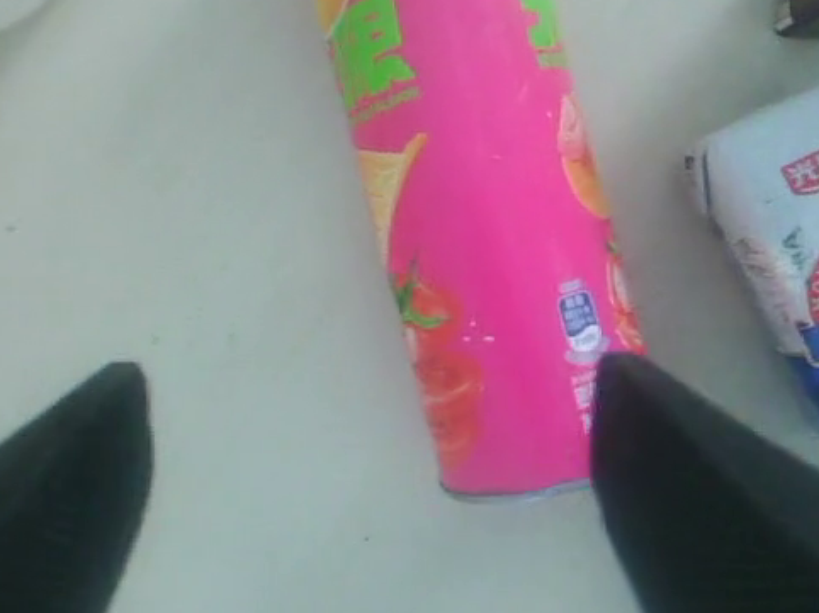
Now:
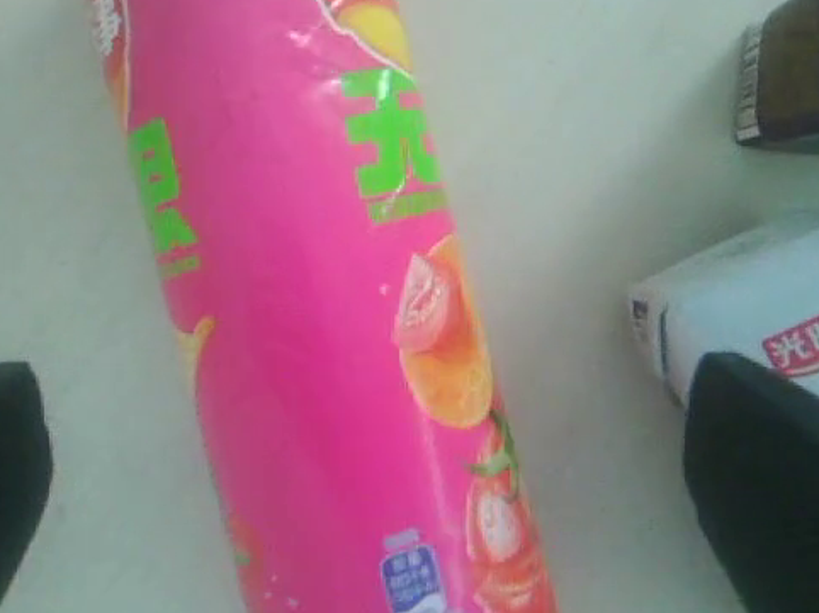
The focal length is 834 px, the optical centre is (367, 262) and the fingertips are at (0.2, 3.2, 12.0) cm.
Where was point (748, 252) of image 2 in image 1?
[775, 105]
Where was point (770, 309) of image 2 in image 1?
[788, 142]
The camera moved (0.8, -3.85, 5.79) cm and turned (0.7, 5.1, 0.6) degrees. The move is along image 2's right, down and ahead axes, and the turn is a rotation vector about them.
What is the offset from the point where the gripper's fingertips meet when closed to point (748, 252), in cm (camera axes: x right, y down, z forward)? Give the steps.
In image 1: (775, 105)
Lens distortion: small
With the camera's turn undone = (775, 105) rotated by (-0.7, -5.1, -0.6) degrees = (684, 118)
Disparity in y = 118 − 252 = -134 px
Pixels from centre = 118 − 262 = -144 px
Depth = (focal length × move down − pixels from centre × move ahead) ÷ disparity = (834 × (-3.85) − (-144) × 5.79) ÷ (-134) = (-3210.9 − (-833.76)) ÷ (-134) = -2377.14 ÷ (-134) = 17.7 cm
Right of the camera = (x − centre x) × depth ÷ focal length = (748 − 367) × 17.7 ÷ 834 = 8.1 cm
Down from the camera = (y − centre y) × depth ÷ focal length = (252 − 262) × 17.7 ÷ 834 = -0.2 cm
Offset = (right, down, depth) − fingertips = (8.1, -0.2, 17.7) − (0.2, 3.2, 12.0) = (7.9, -3.4, 5.7) cm
Between the fingers? no
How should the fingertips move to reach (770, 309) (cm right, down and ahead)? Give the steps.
In image 1: (788, 142)
Lens distortion: small
With the camera's turn undone = (788, 142) rotated by (-0.7, -5.1, -0.6) degrees = (697, 153)
Disparity in y = 153 − 309 = -156 px
Pixels from centre = 153 − 262 = -109 px
Depth = (focal length × move down − pixels from centre × move ahead) ÷ disparity = (834 × (-3.85) − (-109) × 5.79) ÷ (-156) = (-3210.9 − (-631.11)) ÷ (-156) = -2579.79 ÷ (-156) = 16.5 cm
Right of the camera = (x − centre x) × depth ÷ focal length = (770 − 367) × 16.5 ÷ 834 = 8.0 cm
Down from the camera = (y − centre y) × depth ÷ focal length = (309 − 262) × 16.5 ÷ 834 = 0.9 cm
Offset = (right, down, depth) − fingertips = (8.0, 0.9, 16.5) − (0.2, 3.2, 12.0) = (7.8, -2.3, 4.5) cm
Between the fingers? no
